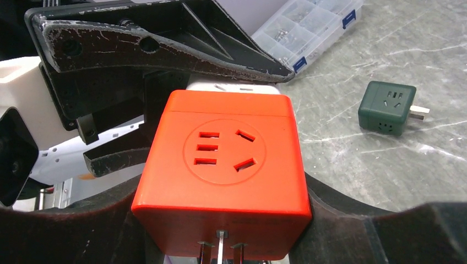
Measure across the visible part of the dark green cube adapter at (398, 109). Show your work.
Physical span ~ 8.6 cm
Endpoints: (361, 103), (425, 114)
Span in pixels = sqrt((425 - 361)**2 + (114 - 103)**2) = 65 px
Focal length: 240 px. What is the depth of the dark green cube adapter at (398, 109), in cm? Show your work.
Distance from the camera = focal length * physical span / span in pixels = 240 * 8.6 / 65 = 31.8 cm
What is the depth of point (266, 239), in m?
0.093
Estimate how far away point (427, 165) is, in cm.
31.5
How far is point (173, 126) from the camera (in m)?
0.097
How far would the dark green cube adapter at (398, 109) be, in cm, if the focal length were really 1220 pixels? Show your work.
Distance from the camera = focal length * physical span / span in pixels = 1220 * 8.6 / 65 = 161.4 cm
